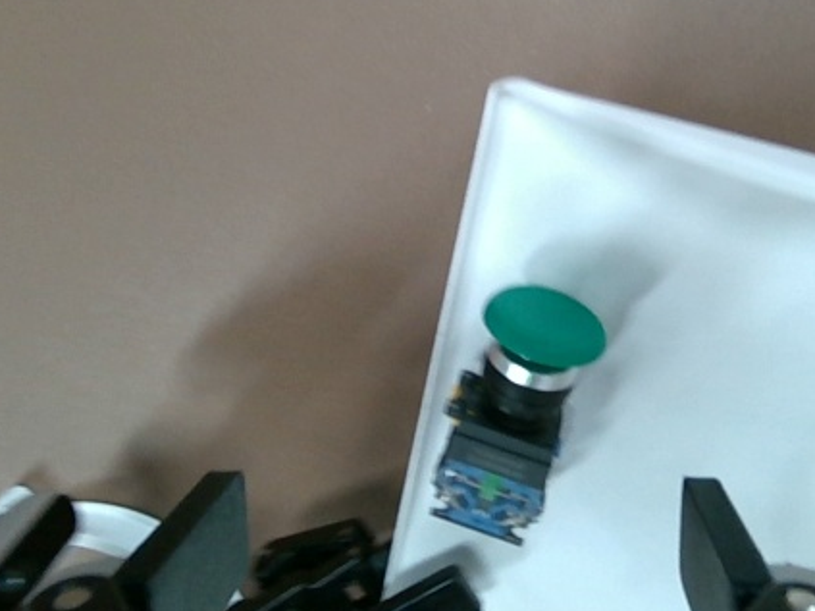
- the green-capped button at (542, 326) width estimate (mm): 25
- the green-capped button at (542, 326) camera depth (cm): 23.8
